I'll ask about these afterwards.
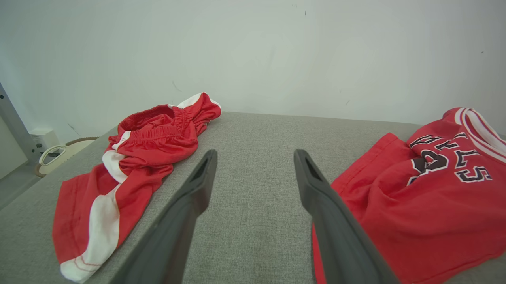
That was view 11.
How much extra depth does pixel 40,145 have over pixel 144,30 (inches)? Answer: 5.2
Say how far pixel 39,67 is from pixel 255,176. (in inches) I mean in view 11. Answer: 33.1
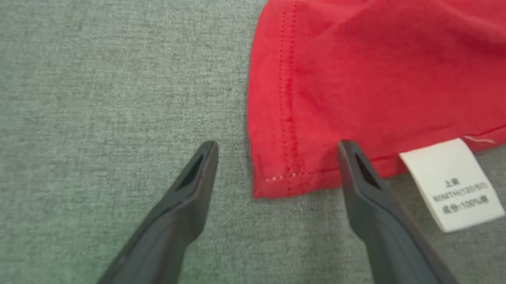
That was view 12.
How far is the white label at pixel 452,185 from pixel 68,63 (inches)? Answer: 5.6
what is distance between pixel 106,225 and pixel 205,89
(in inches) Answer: 2.2
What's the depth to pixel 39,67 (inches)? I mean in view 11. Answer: 23.9
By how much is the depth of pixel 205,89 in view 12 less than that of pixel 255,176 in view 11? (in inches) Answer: 5.8
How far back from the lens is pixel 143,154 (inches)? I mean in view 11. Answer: 9.6
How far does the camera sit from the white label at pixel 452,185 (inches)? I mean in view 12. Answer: 3.8
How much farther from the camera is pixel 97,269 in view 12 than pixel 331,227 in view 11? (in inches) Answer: 1.0
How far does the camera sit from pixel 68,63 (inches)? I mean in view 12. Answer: 4.4
